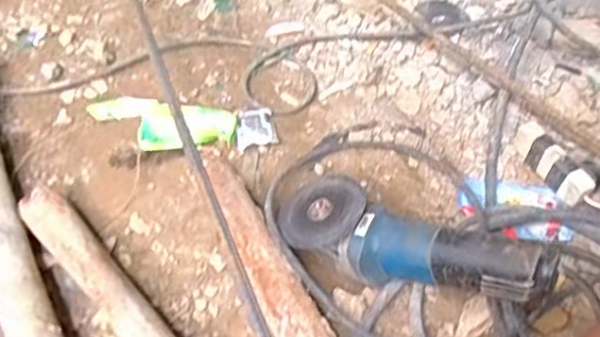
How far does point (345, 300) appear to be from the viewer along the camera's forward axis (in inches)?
24.18

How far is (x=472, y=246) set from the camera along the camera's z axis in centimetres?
54.0

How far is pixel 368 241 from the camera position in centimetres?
59.4

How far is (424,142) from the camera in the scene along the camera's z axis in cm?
75.7

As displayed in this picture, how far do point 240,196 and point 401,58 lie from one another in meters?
0.35

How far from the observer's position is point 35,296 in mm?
601

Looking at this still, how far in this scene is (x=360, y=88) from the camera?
820mm

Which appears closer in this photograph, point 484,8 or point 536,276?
point 536,276

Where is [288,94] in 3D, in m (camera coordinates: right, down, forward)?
(-0.015, -0.102, 0.814)

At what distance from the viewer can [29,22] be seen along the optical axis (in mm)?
926

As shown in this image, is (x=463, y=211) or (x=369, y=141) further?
(x=369, y=141)

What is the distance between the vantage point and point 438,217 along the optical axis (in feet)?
2.26

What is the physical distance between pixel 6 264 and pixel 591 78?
757 mm

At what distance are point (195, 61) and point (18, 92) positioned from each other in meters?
0.24

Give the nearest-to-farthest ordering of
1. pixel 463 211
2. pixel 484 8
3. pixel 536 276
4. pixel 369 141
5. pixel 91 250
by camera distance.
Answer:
pixel 536 276 → pixel 91 250 → pixel 463 211 → pixel 369 141 → pixel 484 8

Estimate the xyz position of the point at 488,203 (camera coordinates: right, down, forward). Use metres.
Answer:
(0.227, 0.042, 0.699)

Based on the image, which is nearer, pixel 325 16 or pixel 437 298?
pixel 437 298

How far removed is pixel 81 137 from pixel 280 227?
31.6 centimetres

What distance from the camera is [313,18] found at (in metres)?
0.92

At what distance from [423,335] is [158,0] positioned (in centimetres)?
67.3

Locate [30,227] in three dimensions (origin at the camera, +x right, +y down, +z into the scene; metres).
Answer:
(-0.294, 0.065, 0.663)

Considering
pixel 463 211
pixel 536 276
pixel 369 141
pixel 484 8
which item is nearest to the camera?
pixel 536 276

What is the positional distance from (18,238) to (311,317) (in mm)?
328
